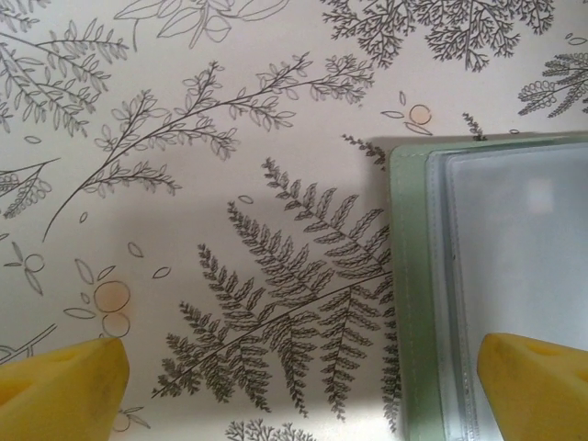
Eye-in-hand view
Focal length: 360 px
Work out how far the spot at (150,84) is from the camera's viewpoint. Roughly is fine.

around 0.13 meters

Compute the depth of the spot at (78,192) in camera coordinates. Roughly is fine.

around 0.13 meters

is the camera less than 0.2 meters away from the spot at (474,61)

yes

